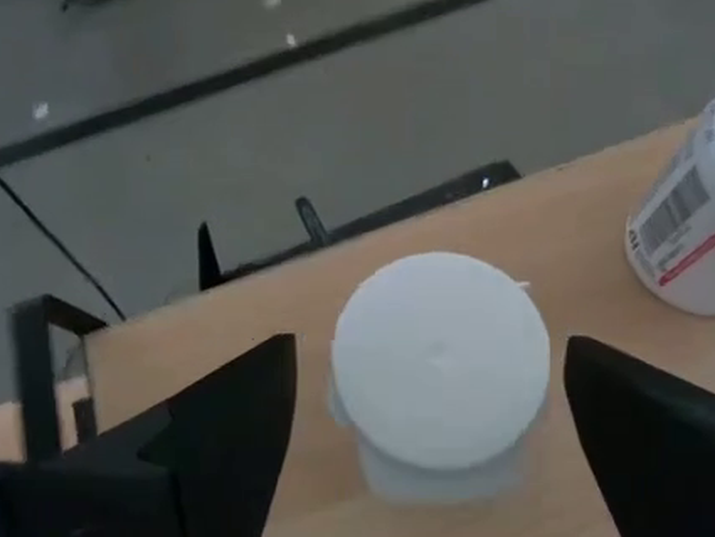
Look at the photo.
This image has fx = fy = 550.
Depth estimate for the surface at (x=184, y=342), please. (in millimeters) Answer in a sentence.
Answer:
From the lens, the surface at (x=184, y=342) is about 188 mm away.
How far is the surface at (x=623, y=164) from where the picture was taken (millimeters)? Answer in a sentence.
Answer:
The distance from the camera to the surface at (x=623, y=164) is 188 mm.
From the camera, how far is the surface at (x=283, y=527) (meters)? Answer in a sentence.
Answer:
The depth of the surface at (x=283, y=527) is 0.161 m.
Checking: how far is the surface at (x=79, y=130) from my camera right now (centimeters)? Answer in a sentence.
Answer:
The surface at (x=79, y=130) sits 147.2 cm from the camera.
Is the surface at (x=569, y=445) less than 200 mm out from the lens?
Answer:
Yes
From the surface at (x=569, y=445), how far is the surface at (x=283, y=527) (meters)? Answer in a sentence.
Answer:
The actual distance between the surface at (x=569, y=445) and the surface at (x=283, y=527) is close to 0.089 m.
